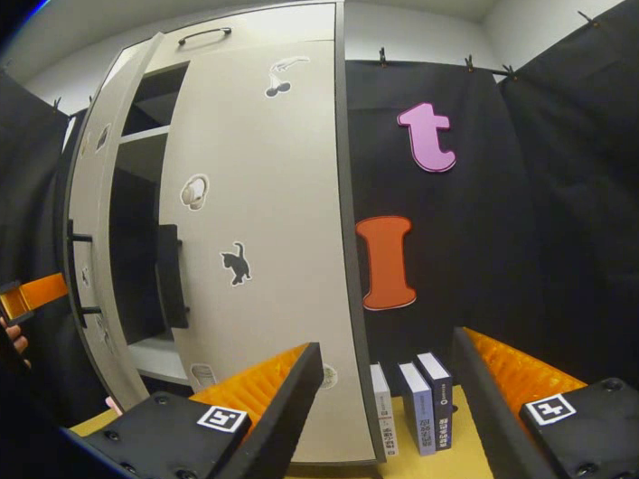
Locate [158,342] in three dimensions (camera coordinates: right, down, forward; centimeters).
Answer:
(-34.9, 24.6, 50.5)

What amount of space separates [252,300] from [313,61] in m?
0.385

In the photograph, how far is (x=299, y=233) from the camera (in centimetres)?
33.5

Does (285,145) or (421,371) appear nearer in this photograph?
(285,145)

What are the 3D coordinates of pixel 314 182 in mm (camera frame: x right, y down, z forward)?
(-8, -77, 340)

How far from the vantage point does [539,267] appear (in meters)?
0.762

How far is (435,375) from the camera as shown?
0.509 metres

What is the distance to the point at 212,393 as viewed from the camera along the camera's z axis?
0.096 meters

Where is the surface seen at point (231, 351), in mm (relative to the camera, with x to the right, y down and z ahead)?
(-116, 158, 329)

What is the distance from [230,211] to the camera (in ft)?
1.114

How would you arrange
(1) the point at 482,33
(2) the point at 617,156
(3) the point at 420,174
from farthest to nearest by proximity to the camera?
(1) the point at 482,33
(3) the point at 420,174
(2) the point at 617,156

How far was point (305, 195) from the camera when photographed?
339 mm

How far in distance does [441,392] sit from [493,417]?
0.560 m

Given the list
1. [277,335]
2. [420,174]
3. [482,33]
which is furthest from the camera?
[482,33]

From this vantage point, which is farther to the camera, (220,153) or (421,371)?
(421,371)

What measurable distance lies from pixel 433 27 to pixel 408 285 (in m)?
1.709

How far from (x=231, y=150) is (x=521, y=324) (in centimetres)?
100.9

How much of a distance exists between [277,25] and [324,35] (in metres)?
0.103

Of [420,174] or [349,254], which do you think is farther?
[420,174]

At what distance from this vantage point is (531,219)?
2.526ft

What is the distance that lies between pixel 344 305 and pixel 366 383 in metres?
0.125

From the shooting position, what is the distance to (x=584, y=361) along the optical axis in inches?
20.53

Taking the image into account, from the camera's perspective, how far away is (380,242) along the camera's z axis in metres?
0.856
